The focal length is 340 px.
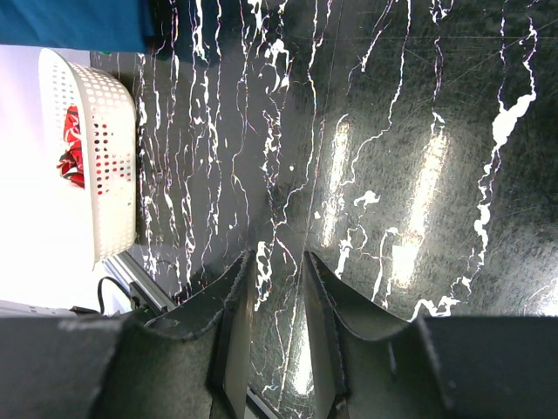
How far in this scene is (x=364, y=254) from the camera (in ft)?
0.875

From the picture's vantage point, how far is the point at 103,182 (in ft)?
1.720

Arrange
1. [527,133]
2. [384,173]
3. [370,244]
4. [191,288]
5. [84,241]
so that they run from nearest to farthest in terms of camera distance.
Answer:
1. [527,133]
2. [384,173]
3. [370,244]
4. [191,288]
5. [84,241]

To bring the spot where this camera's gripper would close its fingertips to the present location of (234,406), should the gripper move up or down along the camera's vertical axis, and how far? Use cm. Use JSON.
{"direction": "down", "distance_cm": 3.0}

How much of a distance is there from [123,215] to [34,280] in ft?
1.226

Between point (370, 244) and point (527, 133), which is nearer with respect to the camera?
point (527, 133)

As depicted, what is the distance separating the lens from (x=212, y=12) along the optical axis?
0.348m

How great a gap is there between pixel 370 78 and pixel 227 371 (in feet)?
0.711

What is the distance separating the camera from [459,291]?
0.217m

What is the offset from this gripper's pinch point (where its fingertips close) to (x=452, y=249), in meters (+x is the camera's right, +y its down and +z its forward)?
(0.110, 0.003, 0.067)

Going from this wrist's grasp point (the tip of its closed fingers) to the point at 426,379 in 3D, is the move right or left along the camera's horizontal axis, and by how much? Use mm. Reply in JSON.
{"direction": "right", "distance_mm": 16}

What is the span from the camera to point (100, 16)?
40.4cm

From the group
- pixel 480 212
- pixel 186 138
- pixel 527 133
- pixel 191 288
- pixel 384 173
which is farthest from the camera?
pixel 191 288

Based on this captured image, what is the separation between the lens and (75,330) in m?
0.033

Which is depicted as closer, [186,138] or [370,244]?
[370,244]

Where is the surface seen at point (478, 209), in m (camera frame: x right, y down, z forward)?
(0.116, -0.002, 0.200)

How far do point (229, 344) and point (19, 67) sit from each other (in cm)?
76.6

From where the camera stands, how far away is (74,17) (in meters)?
0.394

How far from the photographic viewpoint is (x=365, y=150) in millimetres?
249

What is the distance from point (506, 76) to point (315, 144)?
13.9 centimetres

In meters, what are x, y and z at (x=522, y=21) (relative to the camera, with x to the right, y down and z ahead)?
(0.120, -0.096, 0.169)

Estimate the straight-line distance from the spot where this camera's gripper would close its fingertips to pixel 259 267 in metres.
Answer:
0.227

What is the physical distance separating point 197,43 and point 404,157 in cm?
27.7

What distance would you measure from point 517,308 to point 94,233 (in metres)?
0.560

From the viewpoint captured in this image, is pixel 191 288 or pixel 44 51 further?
pixel 44 51

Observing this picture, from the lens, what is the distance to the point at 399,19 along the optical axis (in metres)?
0.213

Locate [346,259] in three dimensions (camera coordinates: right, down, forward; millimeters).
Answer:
(53, 38, 281)
